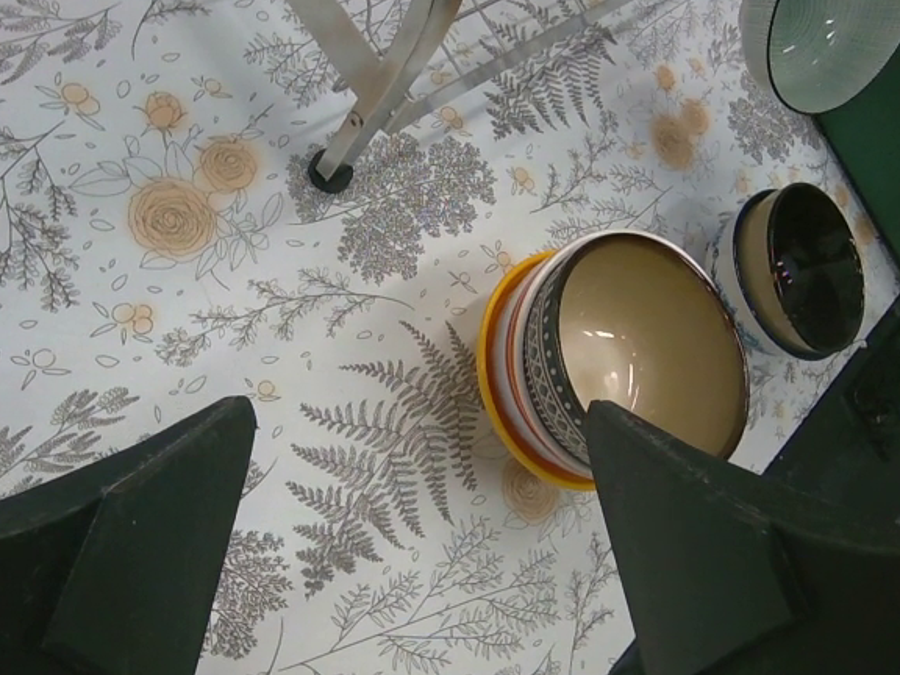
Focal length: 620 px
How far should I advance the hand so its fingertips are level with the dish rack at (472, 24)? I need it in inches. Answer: 13.1
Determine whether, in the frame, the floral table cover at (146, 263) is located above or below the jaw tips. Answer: above
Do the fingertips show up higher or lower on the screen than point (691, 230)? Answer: lower
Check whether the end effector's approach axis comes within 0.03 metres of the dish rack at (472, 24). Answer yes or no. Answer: no
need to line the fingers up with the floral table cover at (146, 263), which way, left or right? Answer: left
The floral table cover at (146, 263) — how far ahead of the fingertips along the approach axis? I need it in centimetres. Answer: 12.5
